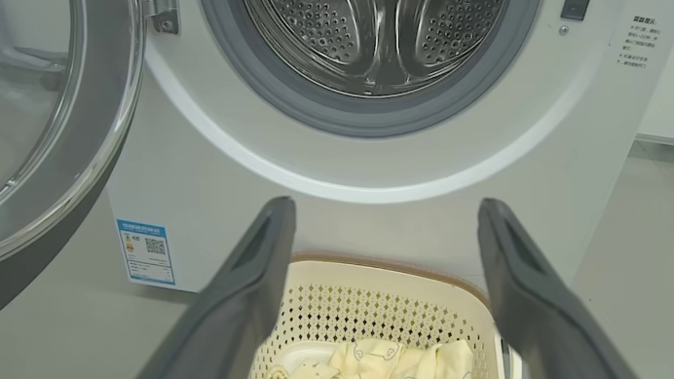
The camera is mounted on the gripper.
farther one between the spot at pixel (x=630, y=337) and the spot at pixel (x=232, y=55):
the spot at pixel (x=630, y=337)
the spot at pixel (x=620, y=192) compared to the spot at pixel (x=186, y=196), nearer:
the spot at pixel (x=186, y=196)
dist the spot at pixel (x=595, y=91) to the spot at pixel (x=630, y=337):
454 millimeters
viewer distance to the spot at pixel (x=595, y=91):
432 millimeters
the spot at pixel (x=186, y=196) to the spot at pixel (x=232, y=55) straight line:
190 millimeters
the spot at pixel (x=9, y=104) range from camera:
347 millimeters
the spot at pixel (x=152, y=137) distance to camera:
552 millimeters
